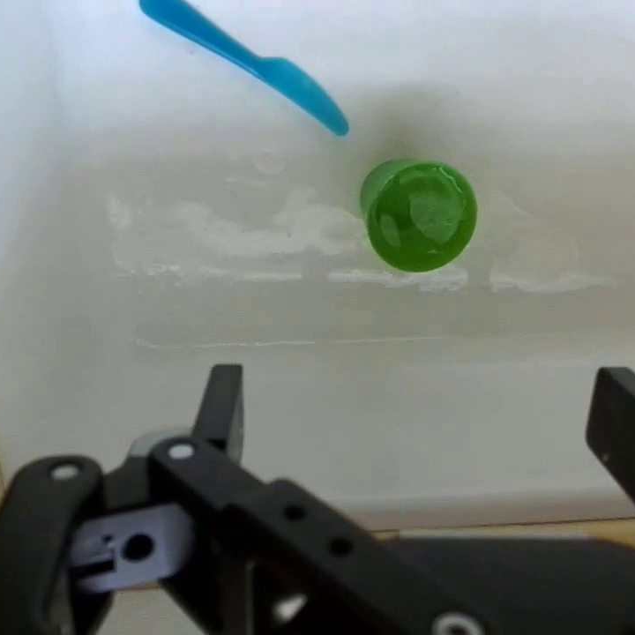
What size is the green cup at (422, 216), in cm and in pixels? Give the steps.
True span ≈ 7.6 cm
Endpoints: (362, 216), (476, 216)
Apparent span = 476 - 362 = 114 px
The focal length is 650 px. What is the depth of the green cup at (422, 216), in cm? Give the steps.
Depth = focal length × true span / apparent span = 650 × 7.6 / 114 = 43.3 cm
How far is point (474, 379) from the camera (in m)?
0.535
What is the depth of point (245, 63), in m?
0.463
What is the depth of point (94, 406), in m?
0.471
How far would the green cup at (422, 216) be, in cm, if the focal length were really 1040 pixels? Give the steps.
Depth = focal length × true span / apparent span = 1040 × 7.6 / 114 = 69.3 cm
